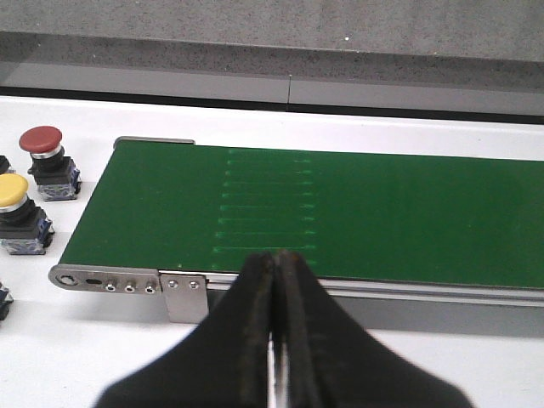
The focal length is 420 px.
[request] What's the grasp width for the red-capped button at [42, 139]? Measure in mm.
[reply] I'd estimate 37 mm.
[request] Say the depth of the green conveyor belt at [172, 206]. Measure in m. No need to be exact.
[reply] Depth: 0.34 m.
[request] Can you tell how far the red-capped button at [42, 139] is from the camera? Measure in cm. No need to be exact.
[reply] Estimated at 40 cm.
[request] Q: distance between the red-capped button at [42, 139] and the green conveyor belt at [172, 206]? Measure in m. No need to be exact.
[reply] About 0.16 m.
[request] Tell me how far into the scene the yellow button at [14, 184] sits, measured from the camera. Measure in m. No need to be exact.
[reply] Depth: 0.35 m.
